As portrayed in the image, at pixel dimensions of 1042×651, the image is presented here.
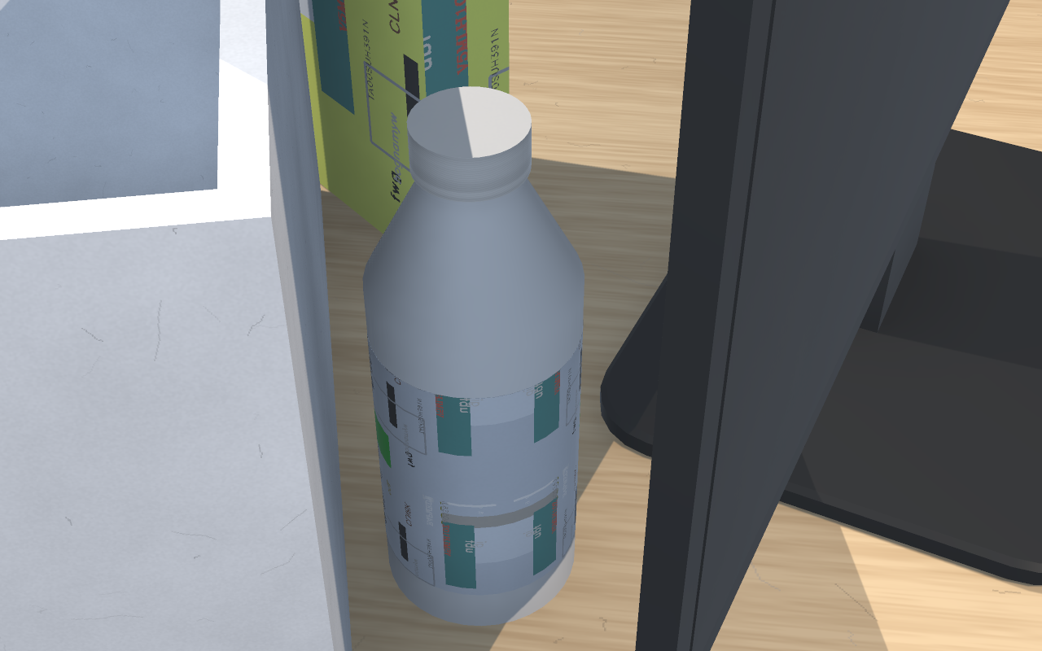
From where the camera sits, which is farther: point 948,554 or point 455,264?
point 948,554

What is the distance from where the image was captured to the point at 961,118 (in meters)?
0.641

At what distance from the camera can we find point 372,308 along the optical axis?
381mm

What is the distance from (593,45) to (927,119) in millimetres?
316

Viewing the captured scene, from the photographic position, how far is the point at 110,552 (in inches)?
11.19

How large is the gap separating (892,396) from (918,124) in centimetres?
15.2

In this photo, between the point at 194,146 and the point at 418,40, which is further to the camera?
the point at 194,146

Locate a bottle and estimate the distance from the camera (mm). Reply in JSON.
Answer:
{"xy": [475, 368], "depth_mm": 373}

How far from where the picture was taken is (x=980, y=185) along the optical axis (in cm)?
58.9

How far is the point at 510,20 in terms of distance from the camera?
2.300ft

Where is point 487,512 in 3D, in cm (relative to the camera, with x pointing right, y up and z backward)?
(-0.9, -5.1, -41.0)

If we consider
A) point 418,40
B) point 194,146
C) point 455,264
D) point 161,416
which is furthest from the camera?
point 194,146

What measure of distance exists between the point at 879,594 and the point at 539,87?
296 mm

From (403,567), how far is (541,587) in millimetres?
42

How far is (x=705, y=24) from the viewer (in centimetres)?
18.8

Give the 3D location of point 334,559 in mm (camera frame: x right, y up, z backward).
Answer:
(-46, -58, -372)

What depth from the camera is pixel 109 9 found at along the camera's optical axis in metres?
0.528

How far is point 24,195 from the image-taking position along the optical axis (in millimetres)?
576
